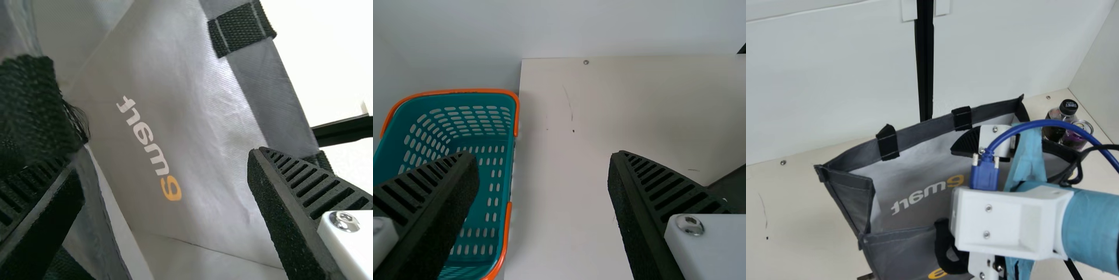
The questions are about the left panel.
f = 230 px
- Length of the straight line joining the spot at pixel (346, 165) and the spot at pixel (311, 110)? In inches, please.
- 4.8 inches.
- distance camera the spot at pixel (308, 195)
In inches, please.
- 3.1 inches.
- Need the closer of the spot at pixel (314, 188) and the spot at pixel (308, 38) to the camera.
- The spot at pixel (314, 188).
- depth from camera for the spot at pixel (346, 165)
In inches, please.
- 16.8 inches.
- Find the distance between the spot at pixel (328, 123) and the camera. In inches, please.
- 16.8 inches.
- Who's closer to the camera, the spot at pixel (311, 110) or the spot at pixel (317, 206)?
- The spot at pixel (317, 206).
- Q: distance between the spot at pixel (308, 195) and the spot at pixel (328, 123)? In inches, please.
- 16.4 inches.
